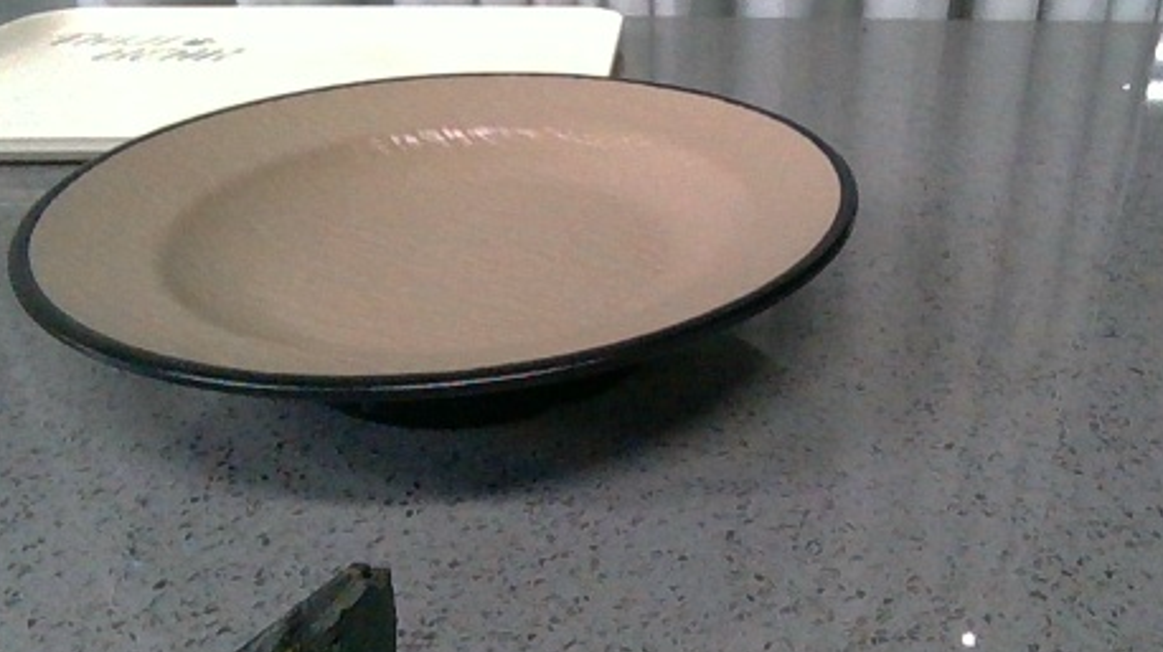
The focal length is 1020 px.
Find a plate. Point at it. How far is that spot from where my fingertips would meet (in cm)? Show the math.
Where the fingertips would meet: at (781, 596), depth ≈ 10.0 cm
Plate: at (435, 216), depth ≈ 33.7 cm
Forward = object depth - fingertip depth = 33.7 - 10.0 = 23.7 cm
Right of the fingertips ≈ -9.6 cm
Down from the fingertips ≈ -7.3 cm
Total distance = √(forward² + right² + down²) = √(23.7² + (-9.6)² + (-7.3)²) = 26.6 cm
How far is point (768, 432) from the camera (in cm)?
26.4
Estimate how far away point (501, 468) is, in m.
0.250
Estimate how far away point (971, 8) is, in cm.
72.5
